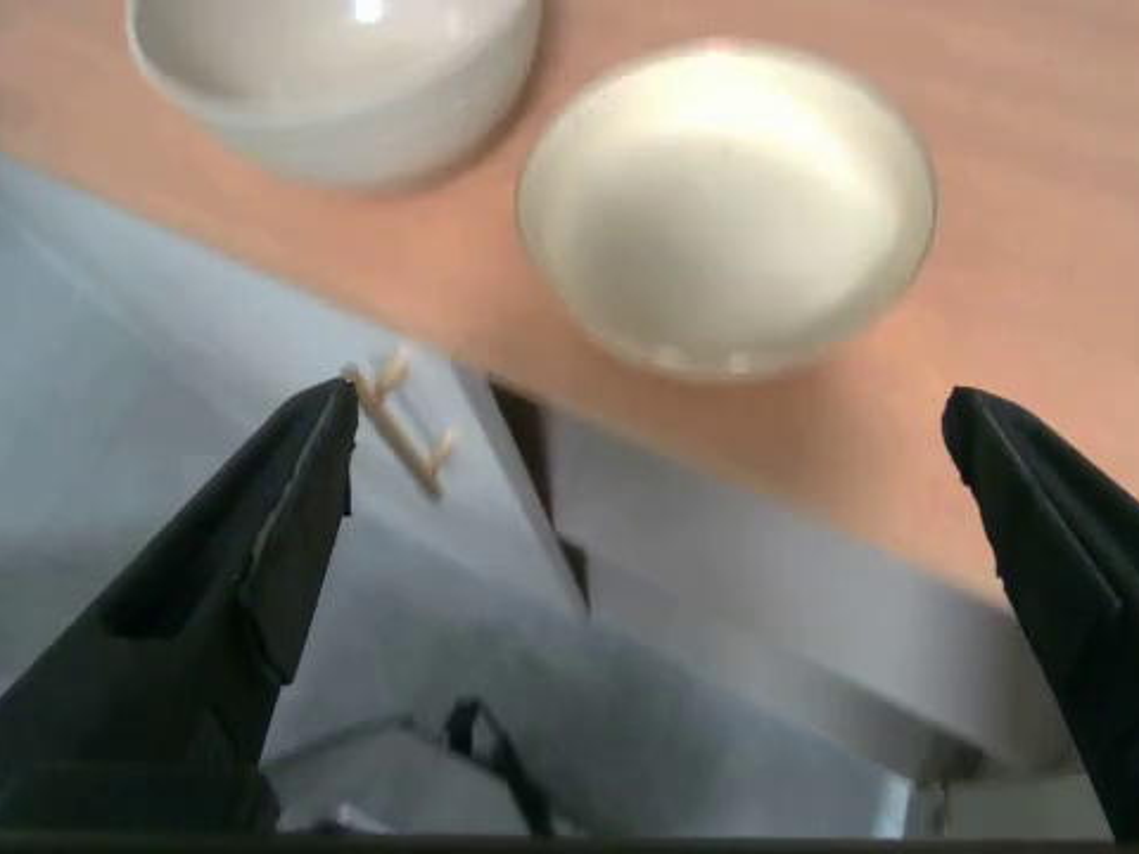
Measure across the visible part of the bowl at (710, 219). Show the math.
Physical size ~ 14.0 cm
Endpoints: (582, 321), (874, 90)
Apparent size = sqrt((874 - 582)**2 + (321 - 90)**2) = 372 px
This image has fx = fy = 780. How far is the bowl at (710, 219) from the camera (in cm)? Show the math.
Distance from the camera = focal length * physical size / apparent size = 780 * 14.0 / 372 = 29.4 cm
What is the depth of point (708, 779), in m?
0.885
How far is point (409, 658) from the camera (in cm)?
100.4
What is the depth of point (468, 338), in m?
0.293
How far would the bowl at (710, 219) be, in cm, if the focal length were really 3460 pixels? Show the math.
Distance from the camera = focal length * physical size / apparent size = 3460 * 14.0 / 372 = 130.2 cm
